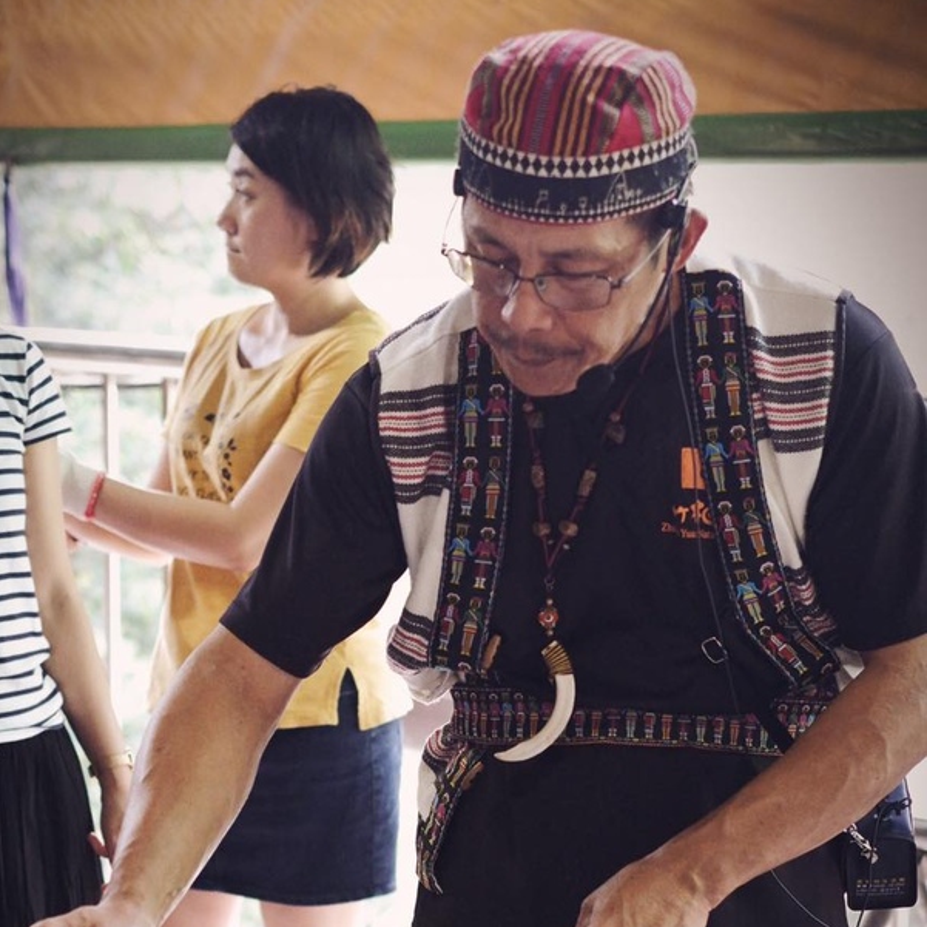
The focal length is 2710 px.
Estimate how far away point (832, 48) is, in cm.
298.9
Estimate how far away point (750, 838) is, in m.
2.155
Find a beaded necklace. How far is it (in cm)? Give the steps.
Pixel: (585, 492)
Edge pixels: (546, 640), (657, 321)
Size in pixels = √((657 - 546)² + (640 - 321)²) = 338 px
Actual size ≈ 28.3 cm
Distance = focal length × actual size / size in pixels = 2710 × 28.3 / 338 = 226.9 cm
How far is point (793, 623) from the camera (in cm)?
223.5
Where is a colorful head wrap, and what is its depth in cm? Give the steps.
Pixel: (576, 128)
Edge pixels: (461, 138), (691, 119)
Size in pixels = √((691 - 461)² + (138 - 119)²) = 231 px
Actual size ≈ 18.2 cm
Distance = focal length × actual size / size in pixels = 2710 × 18.2 / 231 = 213.5 cm
